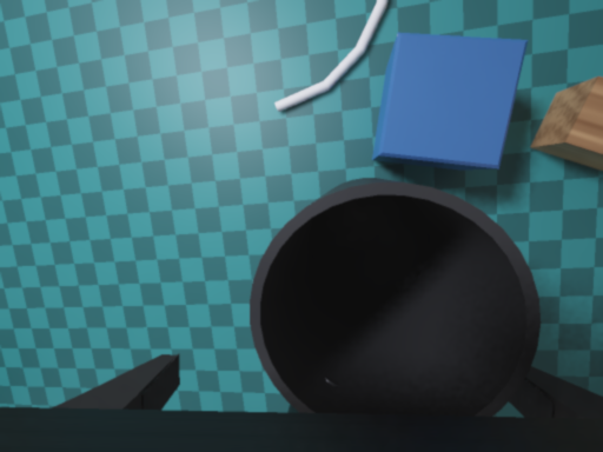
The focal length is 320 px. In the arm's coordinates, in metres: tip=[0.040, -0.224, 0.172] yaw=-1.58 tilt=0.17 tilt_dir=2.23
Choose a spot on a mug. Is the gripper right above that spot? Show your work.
Mug: at (395, 305)
Going straight down, the gripper lands at: (343, 287)
Gap right in the image ≈ 0.027 m
Gap up in the image ≈ -0.003 m
Image right, in the arm's axes = (cos(yaw), sin(yaw)) = (cos(-1.58), sin(-1.58)) = (-0.009, -1.000)
Image up, in the arm's axes = (-sin(yaw), cos(yaw)) = (1.000, -0.009)
Move = gap right * image right + gap up * image up = 0.027 * (-0.009, -1.000) + (-0.003) * (1.000, -0.009) = (-0.003, -0.027) m
Target = tip + move = (0.040, -0.224) + (-0.003, -0.027) = (0.037, -0.251) m
Distance to move = sqrt((-0.003)^2 + (-0.027)^2) = 0.027 m
Lined up (within 0.02 m)? 0.027 >= 0.02, so no
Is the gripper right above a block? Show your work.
Block: at (448, 100)
Going straight down, the gripper lands at: (343, 287)
Gap right in the image ≈ 0.038 m
Gap up in the image ≈ 0.092 m
Image right, in the arm's axes = (cos(yaw), sin(yaw)) = (cos(-1.58), sin(-1.58)) = (-0.009, -1.000)
Image up, in the arm's axes = (-sin(yaw), cos(yaw)) = (1.000, -0.009)
Move = gap right * image right + gap up * image up = 0.038 * (-0.009, -1.000) + 0.092 * (1.000, -0.009) = (0.092, -0.039) m
Target = tip + move = (0.040, -0.224) + (0.092, -0.039) = (0.132, -0.263) m
Distance to move = sqrt(0.092^2 + (-0.039)^2) = 0.100 m
Lined up (within 0.02 m)? 0.100 >= 0.02, so no
